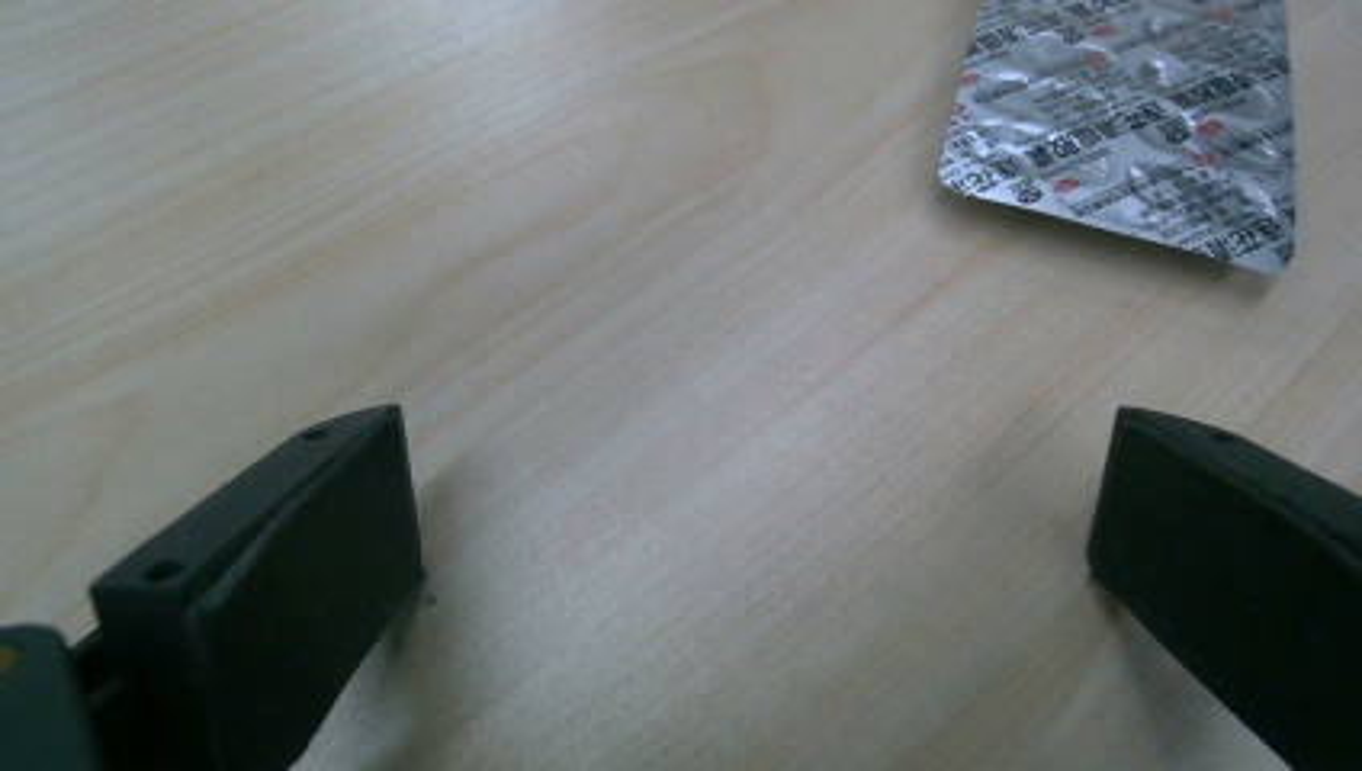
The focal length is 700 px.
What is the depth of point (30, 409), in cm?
10.8
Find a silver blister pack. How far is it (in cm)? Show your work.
Pixel: (1122, 133)
Edges: (949, 136), (1292, 136)
Span in pixels = 1292 - 949 = 343 px
True span ≈ 5.9 cm
Depth = focal length · true span / span in pixels = 700 · 5.9 / 343 = 12.0 cm
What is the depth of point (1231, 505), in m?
0.07
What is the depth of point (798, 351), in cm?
11.2
